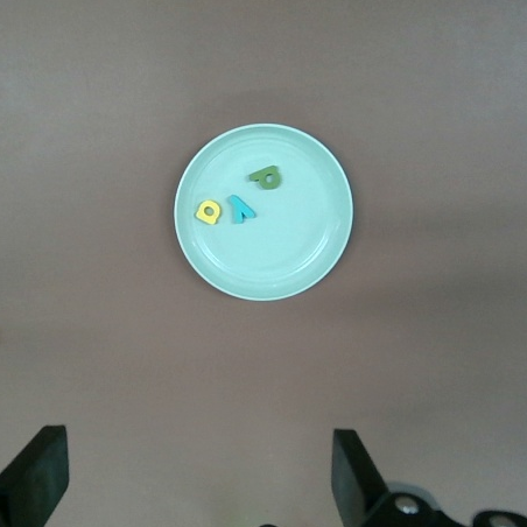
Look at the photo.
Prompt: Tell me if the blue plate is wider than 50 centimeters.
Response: No.

